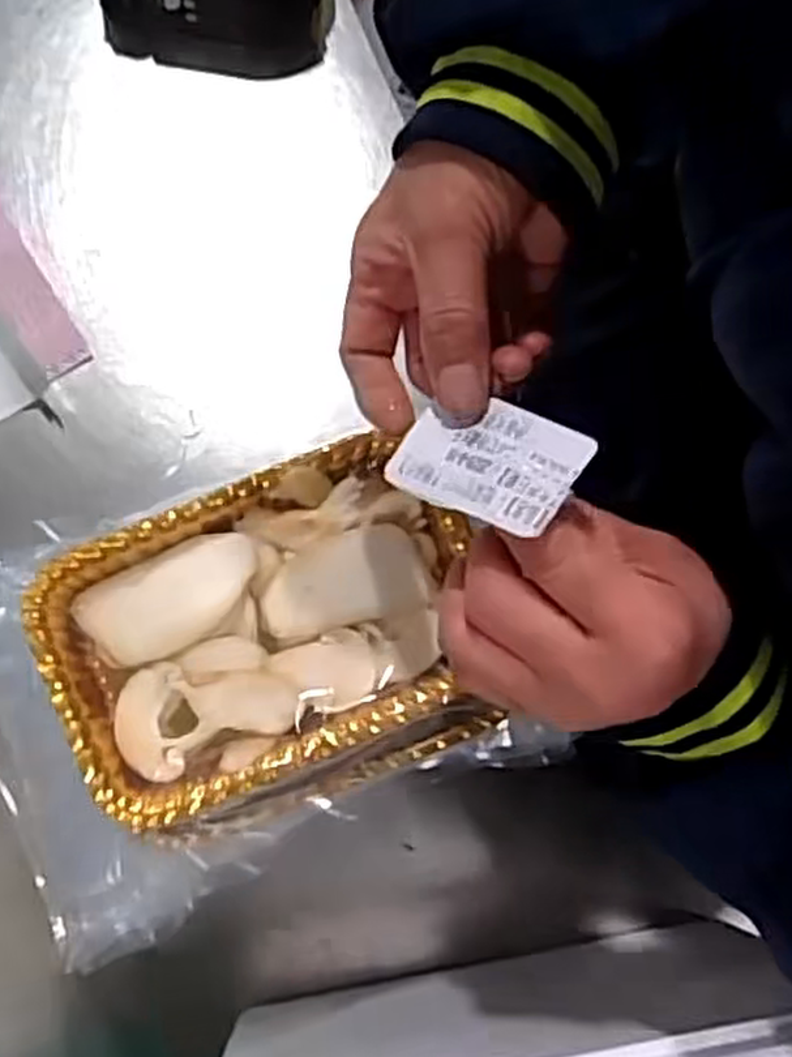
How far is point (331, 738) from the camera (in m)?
0.393
